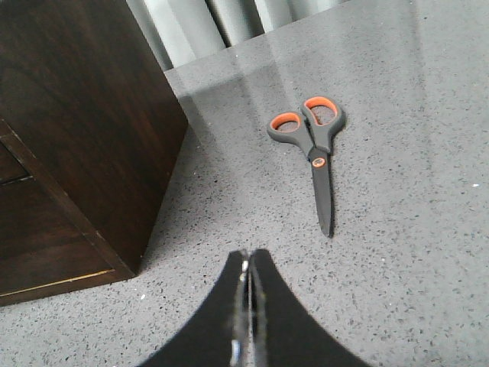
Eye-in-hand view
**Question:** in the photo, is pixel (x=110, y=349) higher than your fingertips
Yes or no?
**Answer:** No.

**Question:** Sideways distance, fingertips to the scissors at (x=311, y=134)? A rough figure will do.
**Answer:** Should be 7cm right.

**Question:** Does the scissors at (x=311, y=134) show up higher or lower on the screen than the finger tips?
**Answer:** In the camera image, the scissors at (x=311, y=134) appears higher than the finger tips.

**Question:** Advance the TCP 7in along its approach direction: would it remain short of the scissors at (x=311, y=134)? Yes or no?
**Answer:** Yes.

